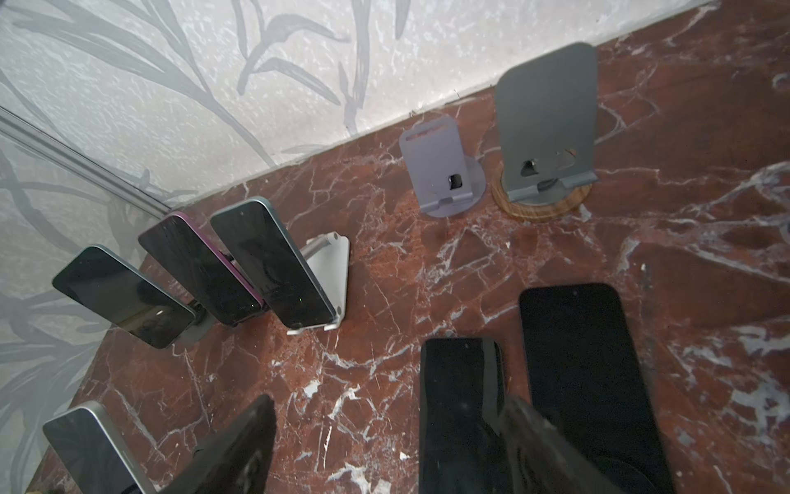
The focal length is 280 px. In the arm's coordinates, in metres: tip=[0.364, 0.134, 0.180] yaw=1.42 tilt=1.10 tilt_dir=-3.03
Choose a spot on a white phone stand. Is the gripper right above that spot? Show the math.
White phone stand: pixel (327, 249)
Spot straight below the gripper: (477, 426)
Error right in the picture ≈ -0.162 m
Error up in the picture ≈ 0.198 m
Picture right, in the arm's axes = (cos(yaw), sin(yaw)) = (cos(1.42), sin(1.42)) = (0.150, 0.989)
Picture up, in the arm's axes = (-sin(yaw), cos(yaw)) = (-0.989, 0.150)
Move = error right × picture right + error up × picture up = -0.162 × (0.150, 0.989) + 0.198 × (-0.989, 0.150) = (-0.220, -0.131) m
Target = tip + move = (0.364, 0.134) + (-0.220, -0.131) = (0.144, 0.003) m
Distance to move = √((-0.220)² + (-0.131)²) = 0.256 m
Lined up (within 0.02 m)? 0.256 ≥ 0.02, so no
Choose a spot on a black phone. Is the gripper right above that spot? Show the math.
Black phone: pixel (174, 242)
Spot straight below the gripper: (477, 426)
Error right in the picture ≈ -0.282 m
Error up in the picture ≈ 0.172 m
Picture right, in the arm's axes = (cos(yaw), sin(yaw)) = (cos(1.42), sin(1.42)) = (0.150, 0.989)
Picture up, in the arm's axes = (-sin(yaw), cos(yaw)) = (-0.989, 0.150)
Move = error right × picture right + error up × picture up = -0.282 × (0.150, 0.989) + 0.172 × (-0.989, 0.150) = (-0.212, -0.253) m
Target = tip + move = (0.364, 0.134) + (-0.212, -0.253) = (0.152, -0.119) m
Distance to move = √((-0.212)² + (-0.253)²) = 0.330 m
Lined up (within 0.02 m)? 0.330 ≥ 0.02, so no
